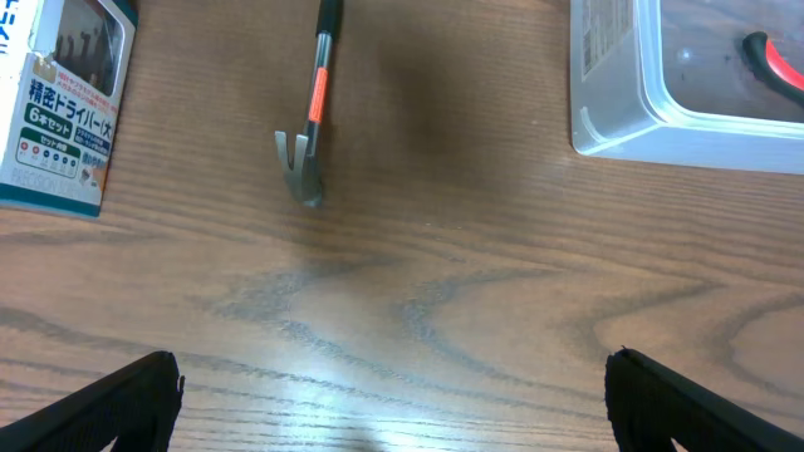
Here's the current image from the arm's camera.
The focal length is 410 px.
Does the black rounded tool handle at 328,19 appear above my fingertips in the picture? Yes
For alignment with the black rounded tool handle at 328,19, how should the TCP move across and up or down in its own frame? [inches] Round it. Left: 2 inches; up: 3 inches
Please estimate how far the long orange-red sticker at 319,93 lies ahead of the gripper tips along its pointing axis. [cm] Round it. 18 centimetres
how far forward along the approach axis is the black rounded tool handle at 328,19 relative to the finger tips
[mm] 216 millimetres
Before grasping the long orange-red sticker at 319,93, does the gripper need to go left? Yes
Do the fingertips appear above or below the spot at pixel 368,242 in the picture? Below
